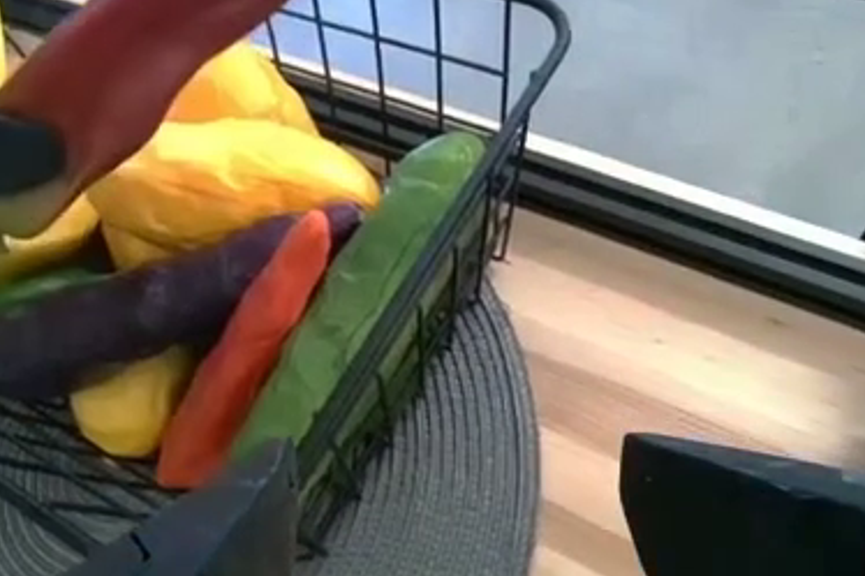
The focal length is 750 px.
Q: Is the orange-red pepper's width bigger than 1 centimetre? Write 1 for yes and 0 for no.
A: 1
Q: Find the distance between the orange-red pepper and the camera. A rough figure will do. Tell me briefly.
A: Maybe 26 centimetres.
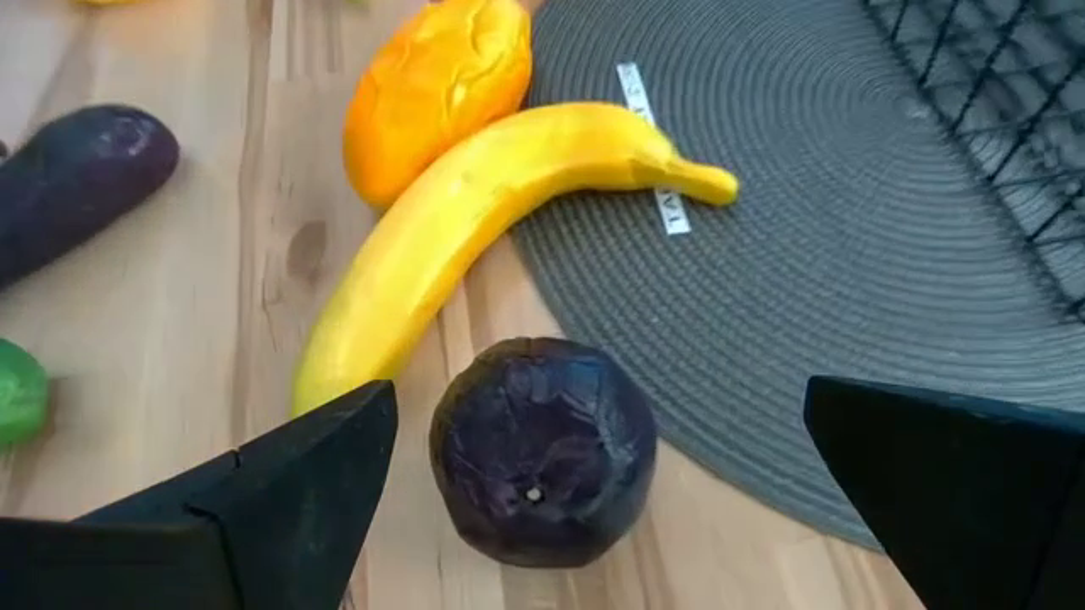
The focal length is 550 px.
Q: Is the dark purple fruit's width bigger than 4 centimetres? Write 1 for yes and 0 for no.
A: 1
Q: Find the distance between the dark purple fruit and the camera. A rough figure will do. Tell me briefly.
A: Maybe 14 centimetres.
